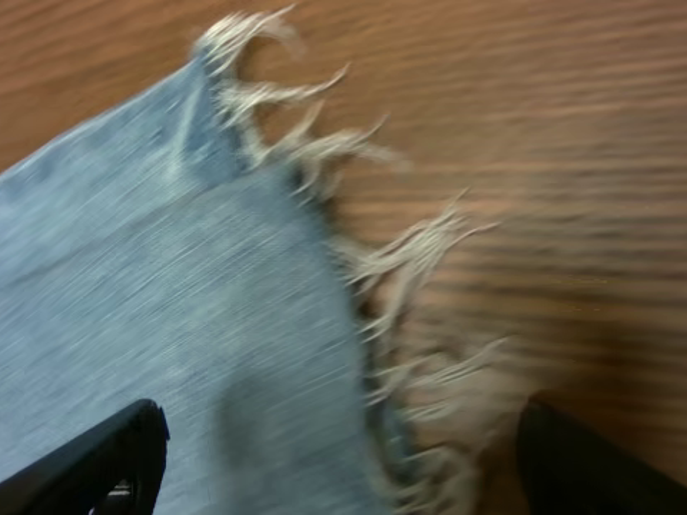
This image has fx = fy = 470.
how far do I still have to push forward to be even with the blue garment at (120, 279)
(in mm) Leave out the unit. 60
The frayed whitish hem — depth, in mm? Leave out the unit. 106
How far sideways must you move the gripper to be aligned with the frayed whitish hem, in mm? Leave out the unit. Count left as positive. -21
Vertically, in the gripper's view, how far is the blue garment from the jaws' center line, in mm? Leave out the unit. Count up as positive. 2
